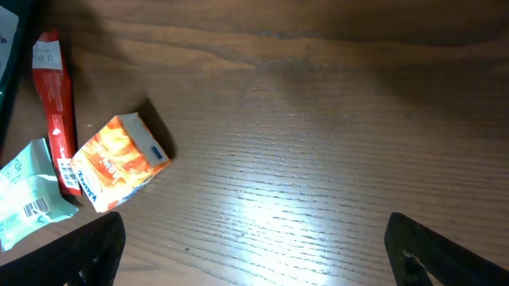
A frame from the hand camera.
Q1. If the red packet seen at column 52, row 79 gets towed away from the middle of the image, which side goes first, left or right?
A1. Left.

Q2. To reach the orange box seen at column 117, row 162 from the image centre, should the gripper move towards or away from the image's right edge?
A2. Away from.

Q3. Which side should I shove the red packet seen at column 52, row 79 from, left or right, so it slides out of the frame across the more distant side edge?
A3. Left.

